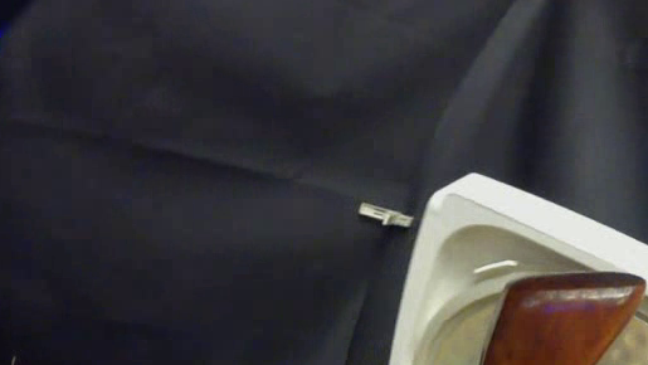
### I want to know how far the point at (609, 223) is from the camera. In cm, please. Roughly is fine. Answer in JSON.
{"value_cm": 47}

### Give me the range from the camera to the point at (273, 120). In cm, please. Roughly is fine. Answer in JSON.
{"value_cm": 87}

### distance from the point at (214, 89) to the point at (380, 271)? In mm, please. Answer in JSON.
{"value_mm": 573}

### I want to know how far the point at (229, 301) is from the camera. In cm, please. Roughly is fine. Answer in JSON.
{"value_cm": 88}

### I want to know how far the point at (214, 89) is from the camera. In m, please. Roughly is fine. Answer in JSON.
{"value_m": 0.82}

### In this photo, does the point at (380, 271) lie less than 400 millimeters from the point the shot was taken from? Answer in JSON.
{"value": false}

